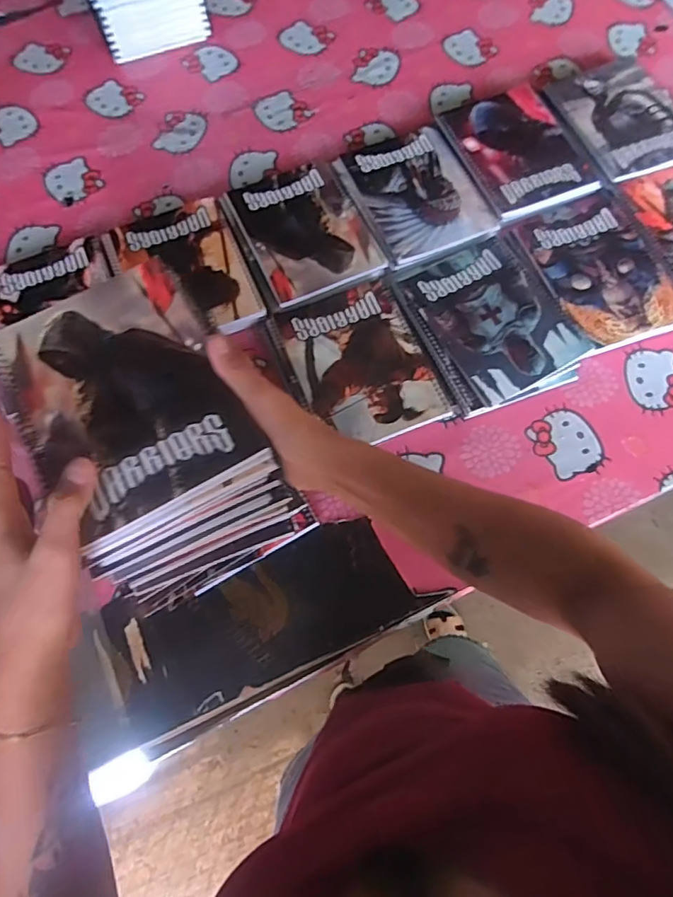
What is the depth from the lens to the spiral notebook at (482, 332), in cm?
64.6
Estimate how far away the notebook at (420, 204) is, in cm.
72.3
